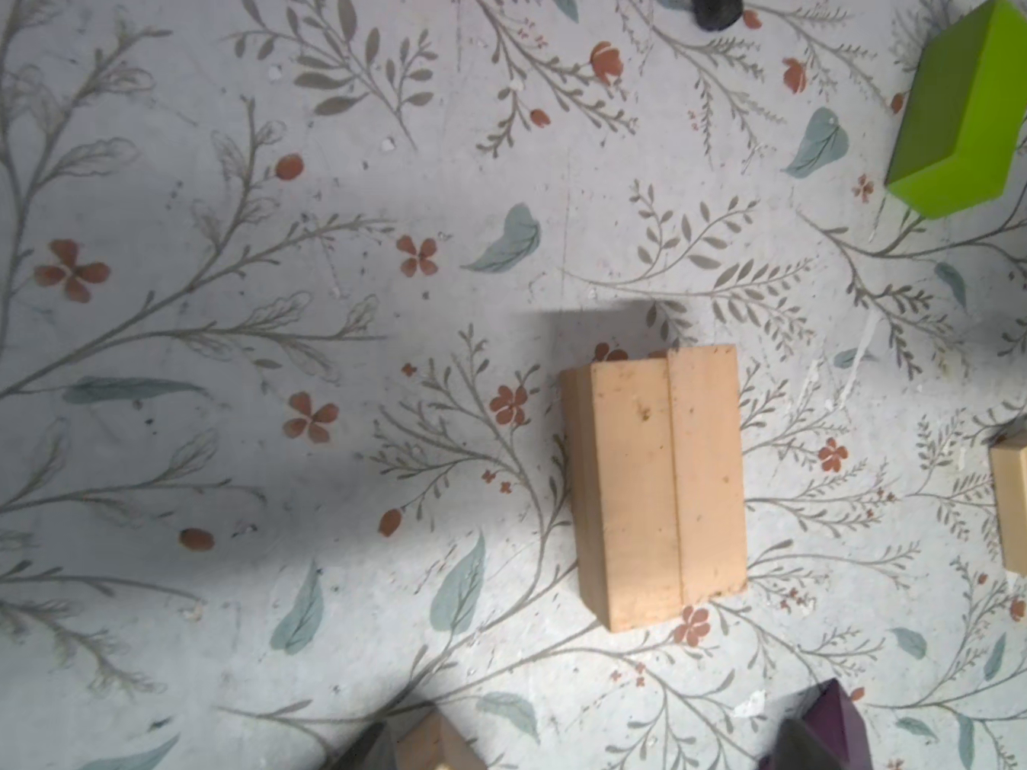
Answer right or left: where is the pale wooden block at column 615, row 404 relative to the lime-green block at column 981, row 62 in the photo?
left
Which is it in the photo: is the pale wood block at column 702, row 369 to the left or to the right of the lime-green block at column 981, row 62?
left
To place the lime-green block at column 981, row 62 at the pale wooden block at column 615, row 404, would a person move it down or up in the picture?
down
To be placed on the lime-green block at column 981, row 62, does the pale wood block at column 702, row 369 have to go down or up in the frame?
up
